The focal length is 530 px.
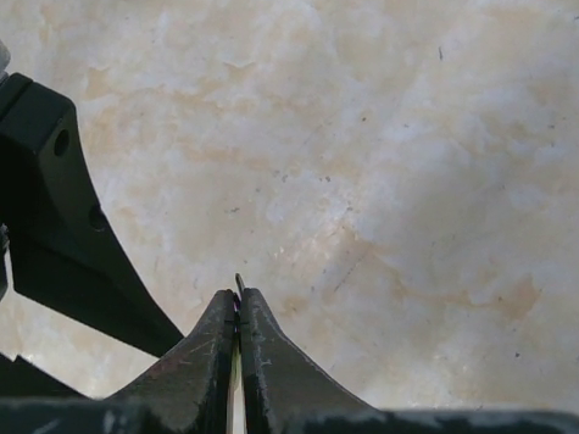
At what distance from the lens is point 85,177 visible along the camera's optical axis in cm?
15.3

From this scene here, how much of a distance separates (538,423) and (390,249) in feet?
0.772

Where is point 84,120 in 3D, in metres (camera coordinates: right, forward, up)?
(-0.168, 0.424, 0.080)

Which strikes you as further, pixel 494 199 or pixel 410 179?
pixel 410 179

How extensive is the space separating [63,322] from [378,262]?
0.841 ft

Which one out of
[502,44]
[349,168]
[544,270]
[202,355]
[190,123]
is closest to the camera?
[202,355]

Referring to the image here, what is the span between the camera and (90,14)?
446 mm

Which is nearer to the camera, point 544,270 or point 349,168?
point 544,270

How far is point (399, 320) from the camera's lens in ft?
0.845

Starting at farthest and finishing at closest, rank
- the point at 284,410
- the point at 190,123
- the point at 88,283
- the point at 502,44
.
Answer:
the point at 190,123
the point at 502,44
the point at 88,283
the point at 284,410

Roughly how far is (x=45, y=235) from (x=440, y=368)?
179 millimetres

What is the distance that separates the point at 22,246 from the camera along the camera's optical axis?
165mm

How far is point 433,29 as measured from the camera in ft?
0.907

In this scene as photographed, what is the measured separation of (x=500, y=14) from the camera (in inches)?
10.21

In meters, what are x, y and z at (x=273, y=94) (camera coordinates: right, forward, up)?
(-0.010, 0.324, 0.075)

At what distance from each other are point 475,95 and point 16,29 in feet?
1.523

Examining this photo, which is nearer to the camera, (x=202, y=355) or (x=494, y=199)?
(x=202, y=355)

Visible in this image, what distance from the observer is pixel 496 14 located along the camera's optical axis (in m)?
0.260

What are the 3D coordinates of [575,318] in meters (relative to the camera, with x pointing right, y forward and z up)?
(0.116, 0.220, -0.041)

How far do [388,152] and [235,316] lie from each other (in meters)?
0.176

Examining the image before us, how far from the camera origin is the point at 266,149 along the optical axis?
0.319m

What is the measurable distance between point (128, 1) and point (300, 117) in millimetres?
210

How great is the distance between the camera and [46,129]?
0.127 metres
